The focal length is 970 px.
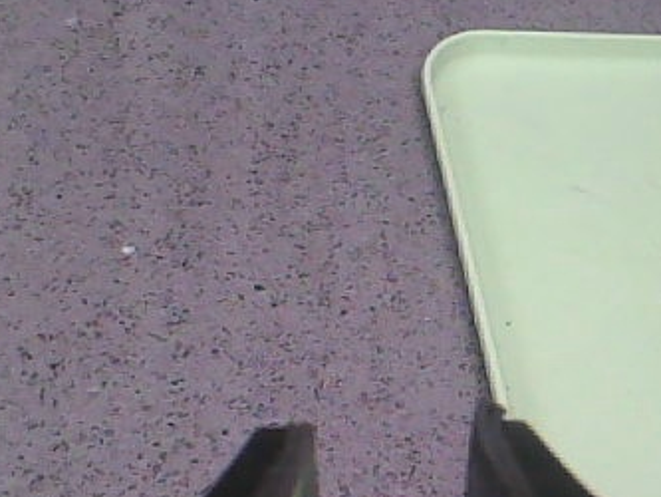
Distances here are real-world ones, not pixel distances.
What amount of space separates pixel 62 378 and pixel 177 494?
5.4 centimetres

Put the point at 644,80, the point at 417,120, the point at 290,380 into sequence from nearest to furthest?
the point at 290,380 < the point at 417,120 < the point at 644,80

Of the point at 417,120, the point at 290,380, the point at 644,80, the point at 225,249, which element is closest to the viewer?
the point at 290,380

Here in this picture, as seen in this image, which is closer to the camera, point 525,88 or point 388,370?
point 388,370

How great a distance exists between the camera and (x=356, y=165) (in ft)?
1.274

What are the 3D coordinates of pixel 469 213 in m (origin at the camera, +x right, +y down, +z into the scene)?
(0.054, -0.014, 0.376)

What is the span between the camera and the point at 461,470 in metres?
0.309

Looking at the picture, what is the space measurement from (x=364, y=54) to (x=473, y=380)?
6.66 inches

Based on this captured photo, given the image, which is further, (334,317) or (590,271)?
(590,271)

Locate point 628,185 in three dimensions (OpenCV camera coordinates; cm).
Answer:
(12.3, -2.6, 39.6)

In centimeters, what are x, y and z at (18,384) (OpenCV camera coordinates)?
(-9.7, 4.3, 31.3)

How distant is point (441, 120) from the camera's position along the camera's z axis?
40.7 centimetres

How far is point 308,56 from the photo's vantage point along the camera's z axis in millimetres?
427

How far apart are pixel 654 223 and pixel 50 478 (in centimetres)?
24.3

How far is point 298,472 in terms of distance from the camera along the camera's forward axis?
10.6 centimetres

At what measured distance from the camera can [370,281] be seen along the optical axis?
353 mm

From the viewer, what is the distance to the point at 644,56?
44.5 centimetres

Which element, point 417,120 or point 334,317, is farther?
point 417,120

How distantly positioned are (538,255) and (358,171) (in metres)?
0.079

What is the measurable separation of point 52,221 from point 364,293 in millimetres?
114

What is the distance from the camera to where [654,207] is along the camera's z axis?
0.390 m

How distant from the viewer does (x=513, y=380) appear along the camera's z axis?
331 mm

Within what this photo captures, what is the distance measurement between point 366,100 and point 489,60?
0.207ft
